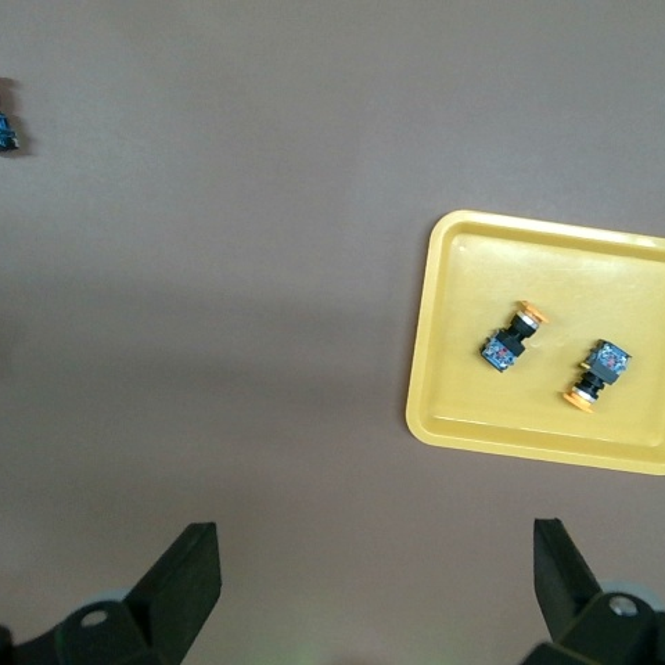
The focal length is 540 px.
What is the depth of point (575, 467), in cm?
64.2
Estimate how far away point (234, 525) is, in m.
0.66
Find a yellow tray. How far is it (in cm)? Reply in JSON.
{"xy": [647, 294], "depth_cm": 60.9}
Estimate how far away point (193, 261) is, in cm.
60.7
